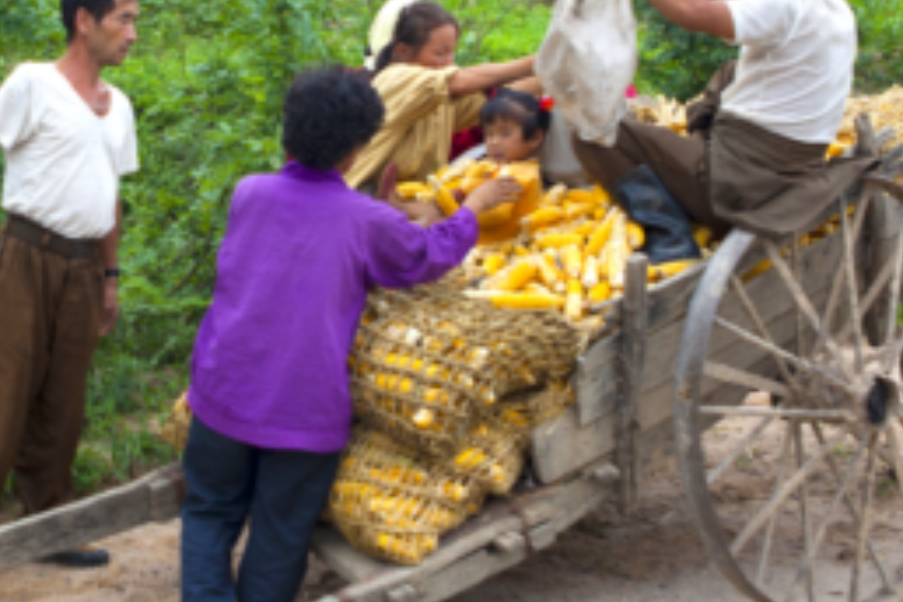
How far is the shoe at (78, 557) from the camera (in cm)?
475.8
